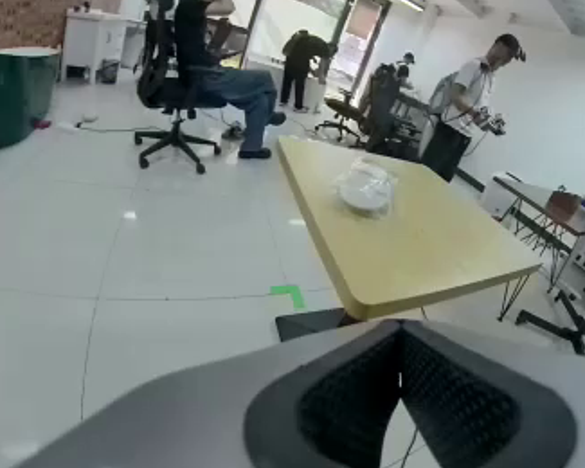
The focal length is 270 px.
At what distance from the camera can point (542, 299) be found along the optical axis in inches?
59.42

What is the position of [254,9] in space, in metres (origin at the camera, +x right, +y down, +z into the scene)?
(-0.992, -3.917, 4.164)

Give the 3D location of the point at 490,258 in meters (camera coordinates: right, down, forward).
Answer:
(0.424, 0.069, 0.493)

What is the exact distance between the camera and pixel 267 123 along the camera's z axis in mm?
2261

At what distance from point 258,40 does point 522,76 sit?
466.9 cm

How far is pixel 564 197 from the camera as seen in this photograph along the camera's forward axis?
3.641 feet

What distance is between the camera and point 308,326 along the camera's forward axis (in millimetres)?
1177

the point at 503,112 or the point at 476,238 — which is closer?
the point at 476,238

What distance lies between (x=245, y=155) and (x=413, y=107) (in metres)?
3.690

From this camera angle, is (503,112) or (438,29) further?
(438,29)

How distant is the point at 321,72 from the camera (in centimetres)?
420.8

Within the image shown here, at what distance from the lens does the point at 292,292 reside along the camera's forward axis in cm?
137.5

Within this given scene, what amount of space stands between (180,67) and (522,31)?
182.68 inches

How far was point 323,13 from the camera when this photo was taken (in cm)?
433.6

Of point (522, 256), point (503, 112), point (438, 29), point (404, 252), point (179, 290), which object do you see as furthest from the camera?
point (438, 29)

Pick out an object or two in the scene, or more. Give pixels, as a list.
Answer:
- bag (364, 188)

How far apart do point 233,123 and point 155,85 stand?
1.055 metres

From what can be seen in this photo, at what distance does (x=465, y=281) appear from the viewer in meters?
0.413
